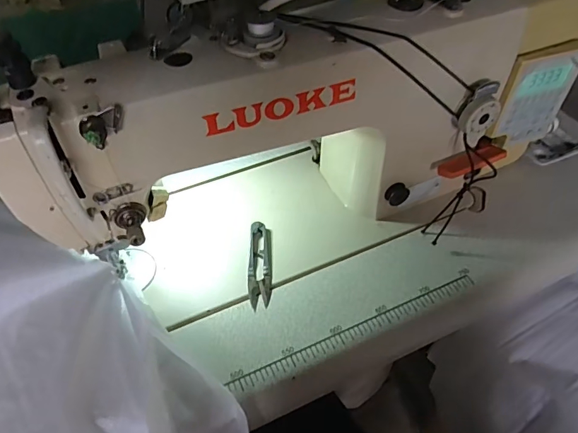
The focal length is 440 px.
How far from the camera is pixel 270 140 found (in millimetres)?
375

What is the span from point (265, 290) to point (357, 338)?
10.3 cm

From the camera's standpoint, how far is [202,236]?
50.3 cm

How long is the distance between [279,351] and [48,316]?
0.219 metres

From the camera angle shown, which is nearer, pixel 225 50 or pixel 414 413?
pixel 225 50

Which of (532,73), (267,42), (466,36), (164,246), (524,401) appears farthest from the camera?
(524,401)

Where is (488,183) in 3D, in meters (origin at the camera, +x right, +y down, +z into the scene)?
(0.244, -0.041, 0.543)

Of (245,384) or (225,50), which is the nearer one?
(225,50)

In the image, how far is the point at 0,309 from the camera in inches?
15.26

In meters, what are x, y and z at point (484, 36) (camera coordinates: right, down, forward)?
(0.170, -0.157, 0.388)

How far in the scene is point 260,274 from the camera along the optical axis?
0.460 meters

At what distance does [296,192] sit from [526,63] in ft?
0.909

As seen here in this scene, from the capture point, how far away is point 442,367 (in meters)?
0.682

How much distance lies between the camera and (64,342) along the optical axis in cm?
39.3

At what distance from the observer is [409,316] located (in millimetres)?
429

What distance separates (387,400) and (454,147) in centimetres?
78.1

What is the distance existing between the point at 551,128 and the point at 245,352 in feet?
1.693

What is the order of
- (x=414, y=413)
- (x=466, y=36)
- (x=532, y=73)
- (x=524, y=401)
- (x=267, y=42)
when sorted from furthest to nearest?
(x=414, y=413), (x=524, y=401), (x=532, y=73), (x=466, y=36), (x=267, y=42)

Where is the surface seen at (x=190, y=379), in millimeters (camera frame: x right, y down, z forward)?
(-87, 144, 383)

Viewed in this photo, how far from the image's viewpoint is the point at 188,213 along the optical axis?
0.524 m

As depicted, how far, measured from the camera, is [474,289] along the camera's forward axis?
0.449m

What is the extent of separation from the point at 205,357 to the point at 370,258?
201 millimetres
